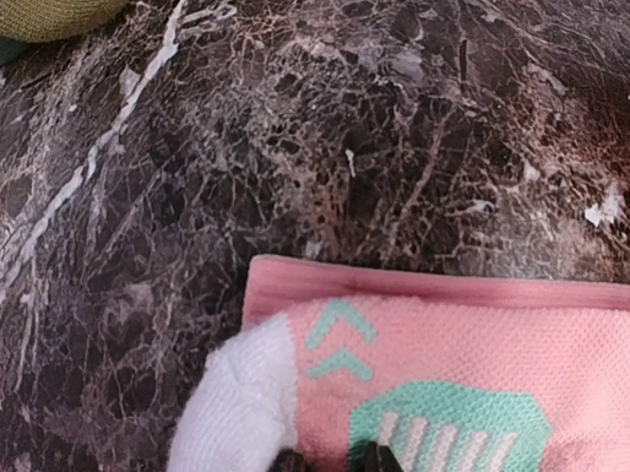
Q: depth of the surface at 142,103
In millimeters, please. Tell me briefly.
A: The depth at the surface at 142,103 is 131 mm.
Q: Give the depth of the surface at 282,197 relative to the camera. In millimeters, please. Answer in a sentence.
A: The camera sees the surface at 282,197 at a depth of 119 mm.
Q: How far does the surface at 277,65 lie from the point of view of this shot? In millimeters, please. Answer in a sentence.
A: From where the picture was taken, the surface at 277,65 is about 129 mm away.
Q: Determine the distance from the surface at 277,65 to the surface at 489,88. In millimeters, please. Answer in a sentence.
A: The surface at 277,65 and the surface at 489,88 sit about 69 mm from each other.
